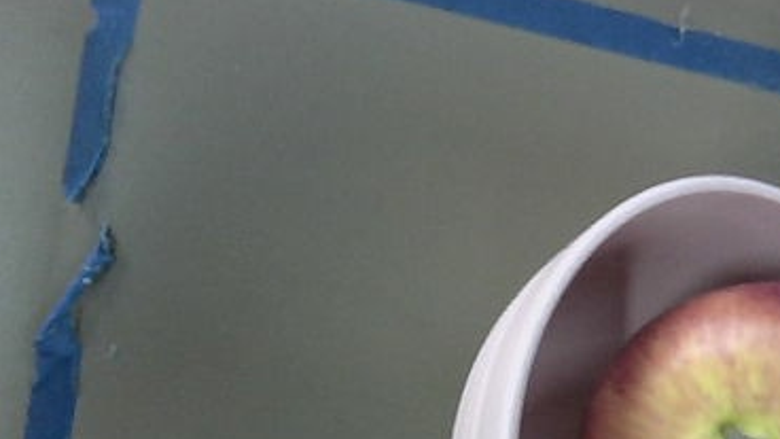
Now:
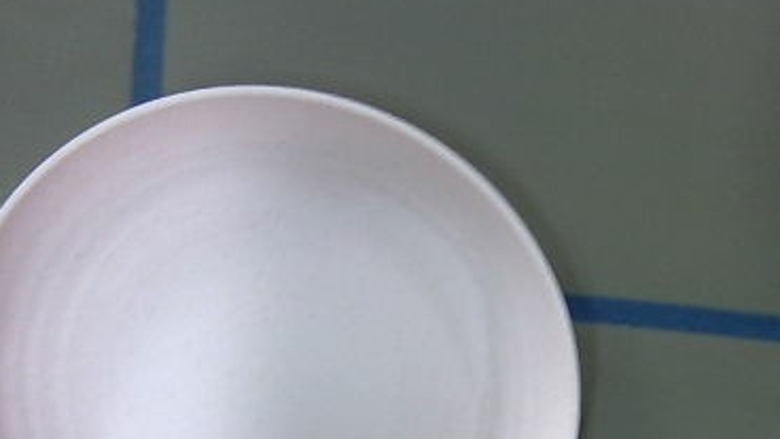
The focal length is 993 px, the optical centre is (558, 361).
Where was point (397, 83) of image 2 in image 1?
out of view
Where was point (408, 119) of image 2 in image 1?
out of view
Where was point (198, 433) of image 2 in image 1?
out of view
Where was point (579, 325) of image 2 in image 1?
out of view
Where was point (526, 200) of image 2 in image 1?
out of view
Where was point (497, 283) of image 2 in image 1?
out of view
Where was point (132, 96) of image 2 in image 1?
out of view
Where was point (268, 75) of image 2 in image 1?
out of view
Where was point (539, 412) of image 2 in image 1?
out of view
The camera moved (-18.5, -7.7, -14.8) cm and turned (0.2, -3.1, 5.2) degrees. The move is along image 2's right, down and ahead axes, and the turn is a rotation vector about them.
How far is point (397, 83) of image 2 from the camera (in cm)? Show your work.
In image 1: out of view, so can't triangulate
Depth ≈ 34.1 cm
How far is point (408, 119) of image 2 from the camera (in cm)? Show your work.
In image 1: out of view, so can't triangulate
Depth ≈ 34.3 cm
